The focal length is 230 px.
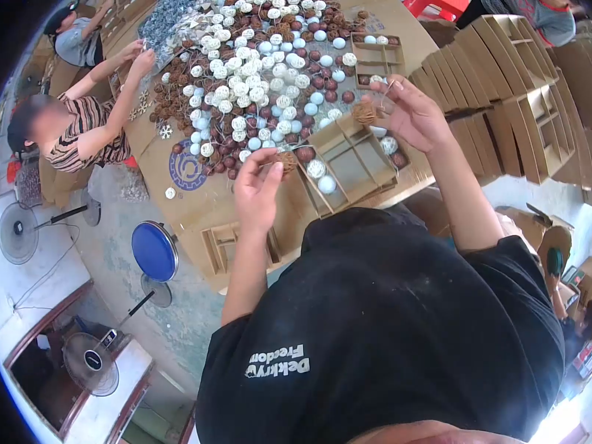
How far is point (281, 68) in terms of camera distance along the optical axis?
563mm

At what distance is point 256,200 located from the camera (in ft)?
1.110

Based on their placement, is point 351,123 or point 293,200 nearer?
point 351,123

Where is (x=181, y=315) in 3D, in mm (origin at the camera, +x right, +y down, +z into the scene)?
(-1089, 838, 1796)

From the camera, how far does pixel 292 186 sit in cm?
70.9

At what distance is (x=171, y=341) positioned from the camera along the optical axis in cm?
189.9

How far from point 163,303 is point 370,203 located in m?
1.992

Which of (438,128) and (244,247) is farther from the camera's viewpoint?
(244,247)

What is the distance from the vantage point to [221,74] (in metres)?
0.514

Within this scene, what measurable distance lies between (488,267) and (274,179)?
328 mm

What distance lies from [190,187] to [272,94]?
0.418 meters

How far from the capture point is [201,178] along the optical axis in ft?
2.408

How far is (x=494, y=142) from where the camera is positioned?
350 mm

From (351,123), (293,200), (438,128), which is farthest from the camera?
(293,200)

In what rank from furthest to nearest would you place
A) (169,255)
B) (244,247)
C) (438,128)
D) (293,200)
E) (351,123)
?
(169,255)
(293,200)
(351,123)
(244,247)
(438,128)

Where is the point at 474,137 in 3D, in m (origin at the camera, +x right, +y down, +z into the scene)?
(0.436, -0.225, 0.409)

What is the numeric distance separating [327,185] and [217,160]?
0.410 metres

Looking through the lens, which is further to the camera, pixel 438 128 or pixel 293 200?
pixel 293 200

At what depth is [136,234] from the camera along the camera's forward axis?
0.973m

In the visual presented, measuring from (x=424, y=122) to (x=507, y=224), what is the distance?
0.893 meters

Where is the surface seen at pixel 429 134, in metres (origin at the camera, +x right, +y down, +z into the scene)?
(0.196, -0.137, 0.283)

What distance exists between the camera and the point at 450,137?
10.82 inches

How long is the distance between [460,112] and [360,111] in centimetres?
36.6
